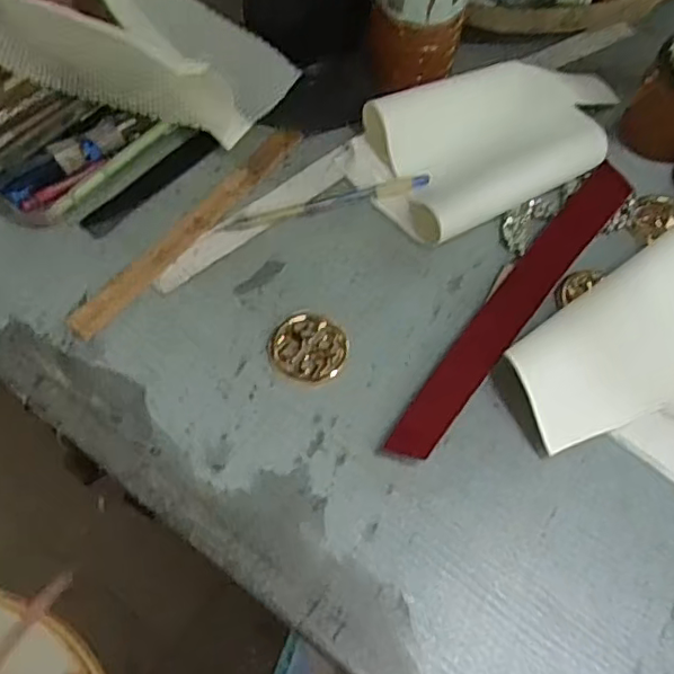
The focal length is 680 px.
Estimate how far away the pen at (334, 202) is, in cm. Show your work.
Opposite edges: (216, 229), (430, 180)
Physical size across the line of sight ≈ 14.7 cm
Apparent size = sqrt((430 - 216)^2 + (229 - 180)^2) = 220 px
Distance = focal length * physical size / apparent size = 680 * 14.7 / 220 = 45.4 cm
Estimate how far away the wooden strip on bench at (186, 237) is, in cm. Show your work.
Opposite edges: (72, 334), (296, 132)
Physical size across the line of sight ≈ 19.9 cm
Apparent size = sqrt((296 - 72)^2 + (334 - 132)^2) = 302 px
Distance = focal length * physical size / apparent size = 680 * 19.9 / 302 = 44.8 cm
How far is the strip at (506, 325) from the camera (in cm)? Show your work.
Opposite edges: (617, 171), (398, 455)
Physical size across the line of sight ≈ 21.9 cm
Apparent size = sqrt((617 - 398)^2 + (455 - 171)^2) = 359 px
Distance = focal length * physical size / apparent size = 680 * 21.9 / 359 = 41.5 cm
